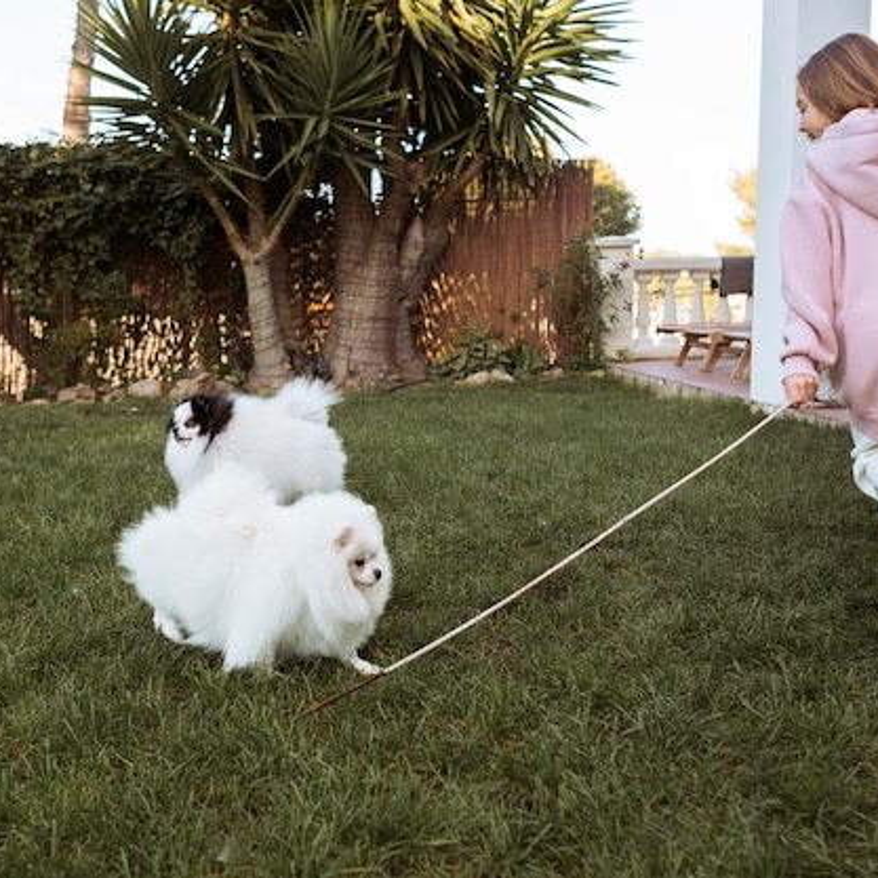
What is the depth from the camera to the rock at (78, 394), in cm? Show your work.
Opposite edges: (56, 395), (96, 396)
Actual span across the line of sight ≈ 36.4 cm
Span in pixels = √((96 - 56)² + (396 - 395)²) = 40 px
Focal length ≈ 930 px
Distance from the camera = focal length · actual span / span in pixels = 930 · 36.4 / 40 = 846.3 cm
